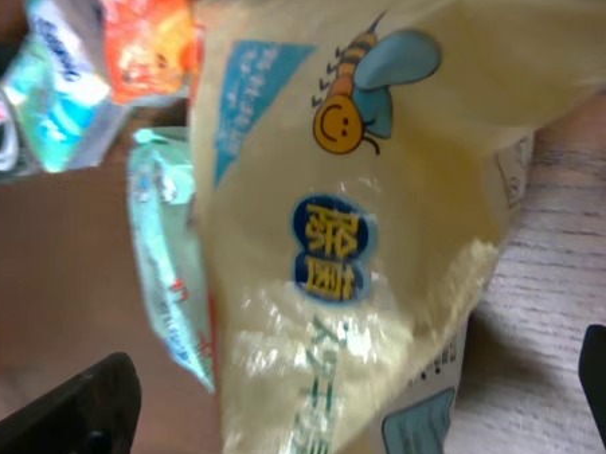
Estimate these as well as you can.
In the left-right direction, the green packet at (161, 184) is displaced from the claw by 6 centimetres to the left.
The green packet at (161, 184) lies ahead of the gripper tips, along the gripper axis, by 7 centimetres.
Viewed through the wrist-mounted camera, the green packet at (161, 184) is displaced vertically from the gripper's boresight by 2 centimetres up.
